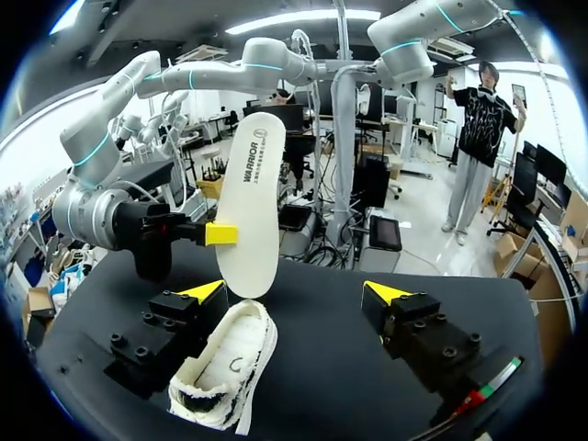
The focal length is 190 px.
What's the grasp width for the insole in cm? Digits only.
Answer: 7.3
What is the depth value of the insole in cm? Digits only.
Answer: 23.5
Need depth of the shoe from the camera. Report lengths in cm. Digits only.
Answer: 18.5
